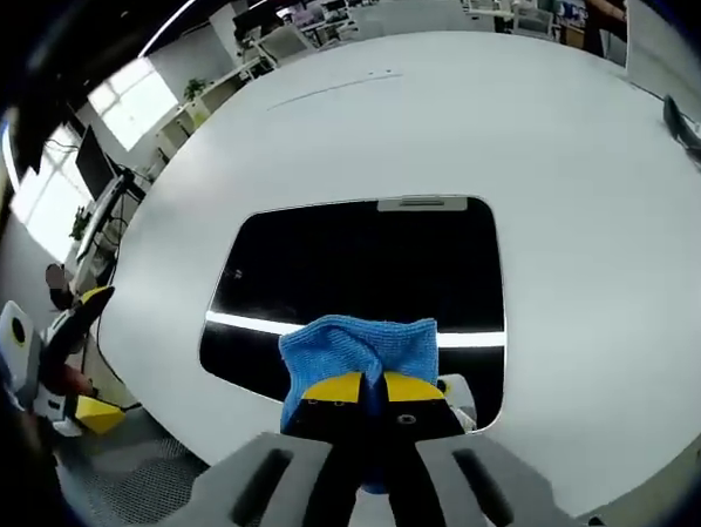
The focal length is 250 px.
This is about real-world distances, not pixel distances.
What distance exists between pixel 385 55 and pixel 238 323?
2.173 ft

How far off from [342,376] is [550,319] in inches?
5.00

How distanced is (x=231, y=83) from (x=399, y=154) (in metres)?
4.340

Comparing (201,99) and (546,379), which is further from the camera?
(201,99)

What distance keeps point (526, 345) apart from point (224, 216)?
32.1cm

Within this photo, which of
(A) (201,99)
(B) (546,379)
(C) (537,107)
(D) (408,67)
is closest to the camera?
(B) (546,379)

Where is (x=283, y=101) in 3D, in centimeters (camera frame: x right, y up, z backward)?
(-15.2, 35.6, -44.5)

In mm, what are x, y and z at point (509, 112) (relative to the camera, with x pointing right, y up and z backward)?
(195, 189, -216)

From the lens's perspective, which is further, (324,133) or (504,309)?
(324,133)

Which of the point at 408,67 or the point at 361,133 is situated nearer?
the point at 361,133

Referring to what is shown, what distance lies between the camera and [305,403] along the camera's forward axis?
0.082 metres

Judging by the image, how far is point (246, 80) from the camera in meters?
2.911

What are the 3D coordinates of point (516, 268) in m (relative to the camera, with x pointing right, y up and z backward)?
(0.108, -0.003, -0.134)

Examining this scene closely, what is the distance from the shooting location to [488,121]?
214mm

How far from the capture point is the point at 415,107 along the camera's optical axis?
0.266 metres

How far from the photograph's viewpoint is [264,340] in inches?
6.42

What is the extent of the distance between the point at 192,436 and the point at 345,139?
0.351 meters

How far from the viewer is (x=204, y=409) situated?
0.155 meters

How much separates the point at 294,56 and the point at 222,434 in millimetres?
2300

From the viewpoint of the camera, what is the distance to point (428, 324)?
0.342 feet

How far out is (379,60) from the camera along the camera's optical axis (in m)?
0.440

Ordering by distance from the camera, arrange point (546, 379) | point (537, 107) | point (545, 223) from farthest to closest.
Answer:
point (537, 107)
point (545, 223)
point (546, 379)

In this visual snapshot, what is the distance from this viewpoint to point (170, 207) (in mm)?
374
